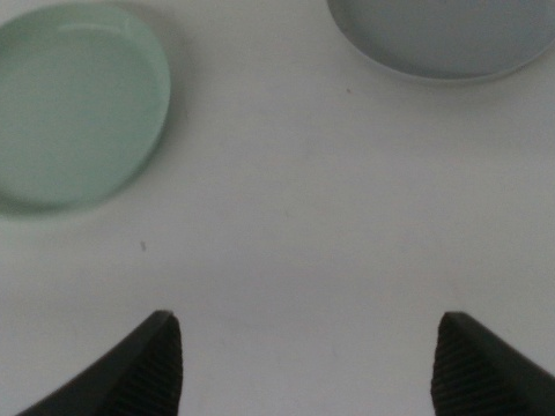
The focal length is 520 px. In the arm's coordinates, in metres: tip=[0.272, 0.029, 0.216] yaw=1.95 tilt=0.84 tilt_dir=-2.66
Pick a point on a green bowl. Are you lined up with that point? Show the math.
Green bowl: at (52, 106)
Spot straight below the gripper: below the picture
Error right in the picture: about -0.211 m
Error up in the picture: about 0.243 m
Picture right, in the arm's axes = (cos(yaw), sin(yaw)) = (cos(1.95), sin(1.95)) = (-0.370, 0.929)
Picture up, in the arm's axes = (-sin(yaw), cos(yaw)) = (-0.929, -0.370)
Move = error right * picture right + error up * picture up = -0.211 * (-0.370, 0.929) + 0.243 * (-0.929, -0.370) = (-0.148, -0.286) m
New position = tip + move = (0.272, 0.029) + (-0.148, -0.286) = (0.124, -0.257) m
Distance to move = sqrt((-0.148)^2 + (-0.286)^2) = 0.322 m
Lined up (within 0.02 m)? 0.322 >= 0.02, so no
